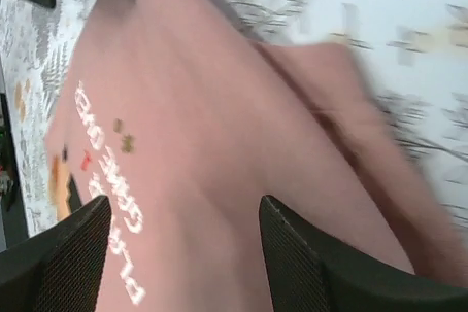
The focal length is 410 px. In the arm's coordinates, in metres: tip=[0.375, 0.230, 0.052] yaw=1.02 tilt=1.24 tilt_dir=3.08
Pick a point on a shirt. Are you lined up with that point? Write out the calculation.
Shirt: pixel (219, 106)
Where the gripper would land if lowered vertically: (223, 203)
Offset right in the image ≈ 0.000 m
Offset up in the image ≈ 0.039 m
Image right, in the arm's axes = (cos(yaw), sin(yaw)) = (cos(1.02), sin(1.02)) = (0.523, 0.852)
Image up, in the arm's axes = (-sin(yaw), cos(yaw)) = (-0.852, 0.523)
Move = offset right × image right + offset up × image up = 0.000 × (0.523, 0.852) + 0.039 × (-0.852, 0.523) = (-0.033, 0.020) m
New position = tip + move = (0.375, 0.230) + (-0.033, 0.020) = (0.342, 0.250) m
Length of the move = √((-0.033)² + 0.020²) = 0.039 m
Lined up (within 0.02 m)? 0.039 ≥ 0.02, so no
